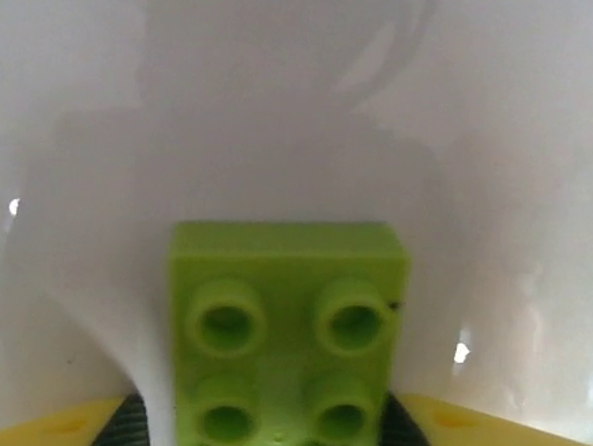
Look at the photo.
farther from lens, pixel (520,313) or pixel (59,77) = pixel (520,313)
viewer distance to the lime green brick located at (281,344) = 0.074 m
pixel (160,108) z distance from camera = 0.066 m
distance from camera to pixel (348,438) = 0.080 m
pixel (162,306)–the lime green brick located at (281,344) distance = 0.019 m
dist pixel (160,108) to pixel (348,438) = 0.054 m
